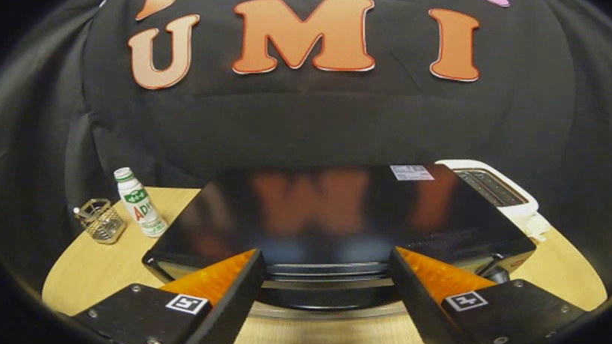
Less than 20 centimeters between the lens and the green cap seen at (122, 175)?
no
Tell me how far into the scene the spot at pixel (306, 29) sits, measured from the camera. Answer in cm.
approx. 50.9 centimeters
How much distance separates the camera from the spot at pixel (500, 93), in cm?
approx. 53.4 centimeters
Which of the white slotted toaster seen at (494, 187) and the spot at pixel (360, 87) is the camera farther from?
the spot at pixel (360, 87)
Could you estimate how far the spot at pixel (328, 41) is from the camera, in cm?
approx. 52.2 centimeters
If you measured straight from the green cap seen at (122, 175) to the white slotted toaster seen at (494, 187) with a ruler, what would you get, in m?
approx. 0.738 meters
